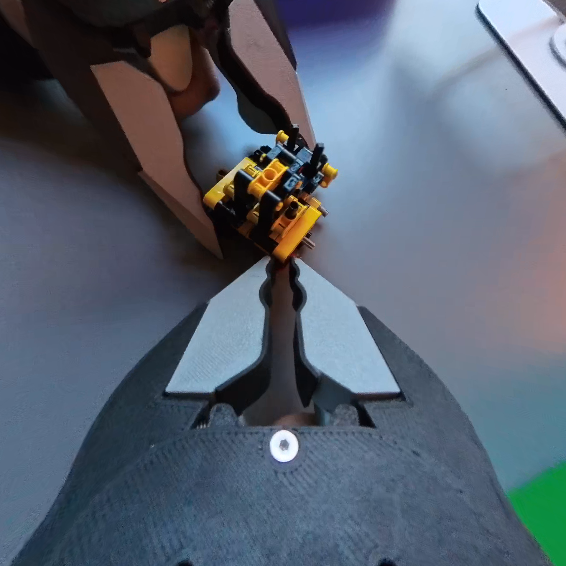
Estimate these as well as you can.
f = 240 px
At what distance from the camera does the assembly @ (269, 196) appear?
about 10.6 cm
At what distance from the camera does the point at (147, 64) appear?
about 11.9 cm
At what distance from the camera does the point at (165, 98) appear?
about 11.2 cm
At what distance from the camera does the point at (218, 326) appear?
about 8.5 cm
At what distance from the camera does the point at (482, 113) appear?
about 22.4 cm
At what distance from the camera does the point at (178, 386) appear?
about 6.5 cm
